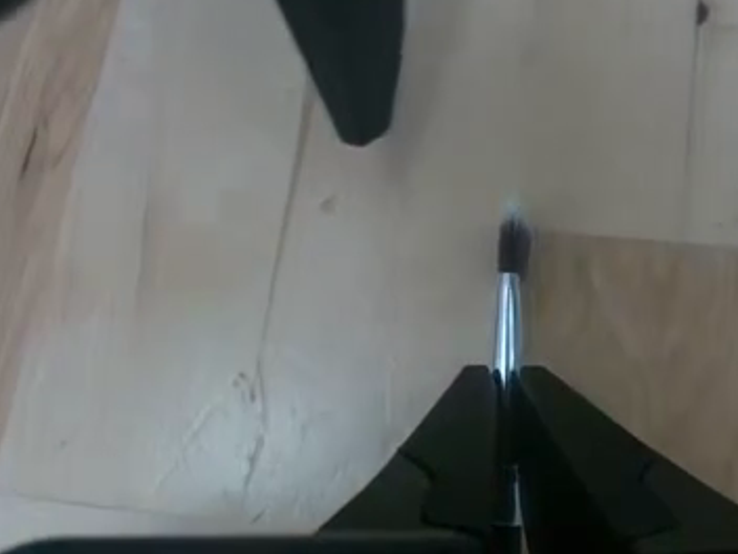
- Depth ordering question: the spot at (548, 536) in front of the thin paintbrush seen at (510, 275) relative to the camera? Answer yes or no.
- Yes.
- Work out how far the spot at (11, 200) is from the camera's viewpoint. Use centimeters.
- I'd estimate 14.1cm.
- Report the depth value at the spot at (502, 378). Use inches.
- I'd say 3.9in.
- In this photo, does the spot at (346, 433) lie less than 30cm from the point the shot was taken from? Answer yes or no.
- Yes.
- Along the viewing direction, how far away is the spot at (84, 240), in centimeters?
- That's 13.6cm.
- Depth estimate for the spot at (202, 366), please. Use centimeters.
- The spot at (202, 366) sits about 12.6cm away.
